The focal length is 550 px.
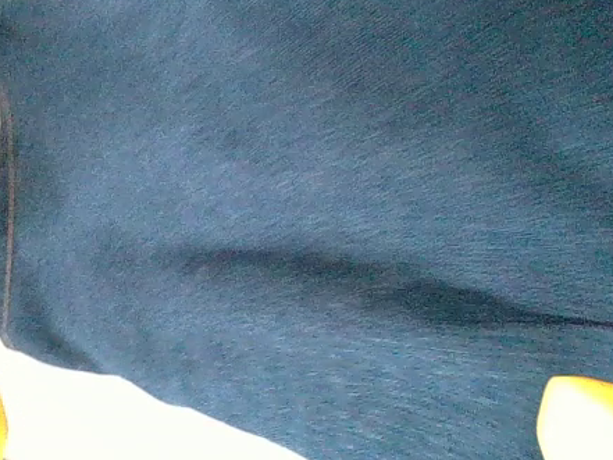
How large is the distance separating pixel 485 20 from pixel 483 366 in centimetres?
9.2

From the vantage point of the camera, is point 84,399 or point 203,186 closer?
point 203,186

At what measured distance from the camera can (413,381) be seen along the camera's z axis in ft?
0.538

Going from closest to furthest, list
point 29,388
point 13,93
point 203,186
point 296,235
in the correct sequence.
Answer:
point 296,235 → point 203,186 → point 13,93 → point 29,388

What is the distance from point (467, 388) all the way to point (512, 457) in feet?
0.065

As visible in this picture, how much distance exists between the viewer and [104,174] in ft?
0.934

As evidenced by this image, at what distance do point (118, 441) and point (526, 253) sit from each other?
0.891ft

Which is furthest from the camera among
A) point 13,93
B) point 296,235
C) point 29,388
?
point 29,388

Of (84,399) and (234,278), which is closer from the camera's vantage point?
(234,278)

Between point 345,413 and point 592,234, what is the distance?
0.090 metres

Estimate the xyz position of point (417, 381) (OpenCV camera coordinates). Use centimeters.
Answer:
(3.2, 4.4, 16.3)

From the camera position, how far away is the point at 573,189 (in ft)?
0.457

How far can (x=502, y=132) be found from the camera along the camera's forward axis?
0.485 ft

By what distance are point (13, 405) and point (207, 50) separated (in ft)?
1.225

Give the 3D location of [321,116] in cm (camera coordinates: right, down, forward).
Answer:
(0.5, -3.9, 18.6)

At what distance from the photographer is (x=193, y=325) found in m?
0.226

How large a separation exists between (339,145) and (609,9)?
85mm

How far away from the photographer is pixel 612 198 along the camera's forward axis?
5.27 inches

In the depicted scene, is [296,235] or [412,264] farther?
[296,235]

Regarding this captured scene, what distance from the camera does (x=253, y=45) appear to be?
0.661 feet

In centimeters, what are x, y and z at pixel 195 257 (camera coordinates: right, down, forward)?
(-4.9, 1.2, 23.7)

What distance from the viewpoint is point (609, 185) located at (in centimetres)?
13.4

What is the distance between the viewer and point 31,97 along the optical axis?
1.023 ft
